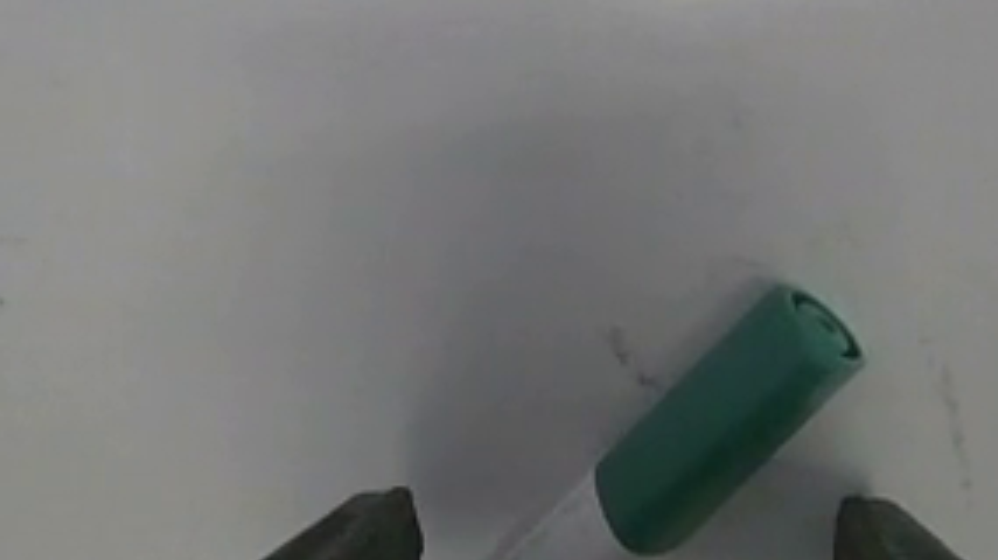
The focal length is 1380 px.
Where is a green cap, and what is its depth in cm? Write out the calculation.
Position in the image: (754, 390)
Endpoints: (613, 531), (831, 313)
Span in pixels = √((831 − 613)² + (531 − 313)²) = 308 px
Physical span ≈ 3.2 cm
Distance = focal length × physical span ÷ span in pixels = 1380 × 3.2 ÷ 308 = 14.3 cm
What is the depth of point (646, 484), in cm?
14.2
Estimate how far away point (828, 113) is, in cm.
13.1
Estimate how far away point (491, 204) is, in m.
0.139
